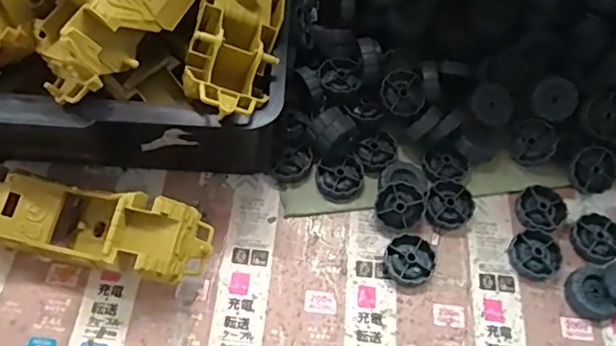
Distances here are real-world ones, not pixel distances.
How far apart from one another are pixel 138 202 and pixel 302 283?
0.136 m

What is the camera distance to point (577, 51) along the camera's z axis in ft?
1.550

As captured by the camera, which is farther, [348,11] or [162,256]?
[348,11]

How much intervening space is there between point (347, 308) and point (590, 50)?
307mm

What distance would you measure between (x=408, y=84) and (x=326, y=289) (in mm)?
184

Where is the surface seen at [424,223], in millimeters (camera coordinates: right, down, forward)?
(94, 41, 435)

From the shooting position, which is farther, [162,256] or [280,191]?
[280,191]

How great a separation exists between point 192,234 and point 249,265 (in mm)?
62

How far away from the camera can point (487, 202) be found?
0.452m

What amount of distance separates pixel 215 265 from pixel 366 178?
0.465 ft

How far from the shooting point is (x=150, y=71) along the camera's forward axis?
0.385 meters

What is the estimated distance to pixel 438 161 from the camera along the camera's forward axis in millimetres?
454

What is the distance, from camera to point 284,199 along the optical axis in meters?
0.437

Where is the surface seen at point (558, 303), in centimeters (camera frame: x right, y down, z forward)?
(19.0, 9.9, 41.4)

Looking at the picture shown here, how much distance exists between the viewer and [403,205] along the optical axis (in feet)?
1.386

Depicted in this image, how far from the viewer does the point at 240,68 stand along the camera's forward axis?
0.355 meters

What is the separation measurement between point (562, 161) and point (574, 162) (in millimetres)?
12

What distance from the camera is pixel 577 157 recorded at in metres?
0.452

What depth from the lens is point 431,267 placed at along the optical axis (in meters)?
0.411

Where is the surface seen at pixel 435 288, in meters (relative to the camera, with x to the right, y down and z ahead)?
(0.097, 0.088, 0.412)

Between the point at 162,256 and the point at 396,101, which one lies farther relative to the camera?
the point at 396,101

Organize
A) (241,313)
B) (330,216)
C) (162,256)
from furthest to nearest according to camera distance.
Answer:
(330,216), (241,313), (162,256)

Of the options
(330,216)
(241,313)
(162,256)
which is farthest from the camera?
(330,216)
